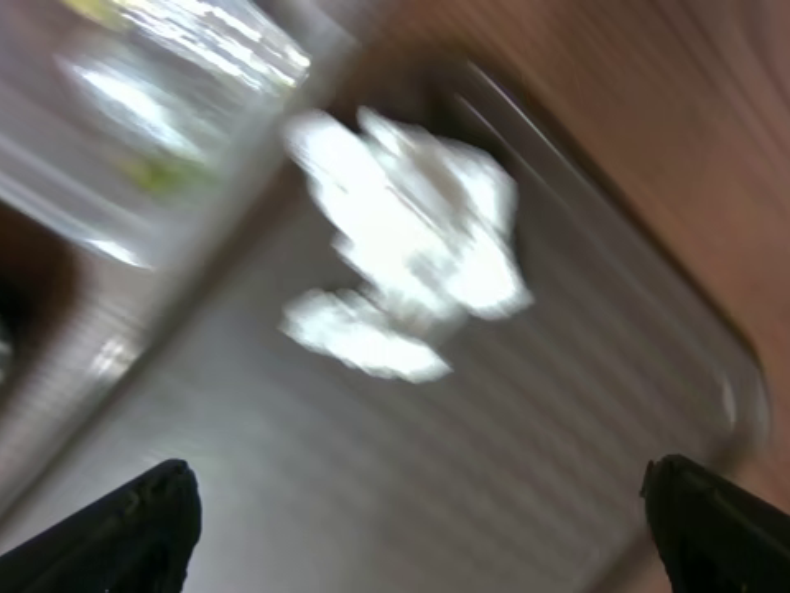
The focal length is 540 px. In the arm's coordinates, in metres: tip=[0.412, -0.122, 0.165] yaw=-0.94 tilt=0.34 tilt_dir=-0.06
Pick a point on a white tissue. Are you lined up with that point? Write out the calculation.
White tissue: pixel (412, 191)
Going straight down, the gripper lands at: (341, 299)
Error right in the image ≈ 0.029 m
Error up in the image ≈ 0.050 m
Image right, in the arm's axes = (cos(yaw), sin(yaw)) = (cos(-0.94), sin(-0.94)) = (0.590, -0.808)
Image up, in the arm's axes = (-sin(yaw), cos(yaw)) = (0.808, 0.590)
Move = error right × image right + error up × image up = 0.029 × (0.590, -0.808) + 0.050 × (0.808, 0.590) = (0.058, 0.006) m
New position = tip + move = (0.412, -0.122) + (0.058, 0.006) = (0.470, -0.116) m
Length of the move = √(0.058² + 0.006²) = 0.058 m
Lined up (within 0.02 m)? 0.058 ≥ 0.02, so no
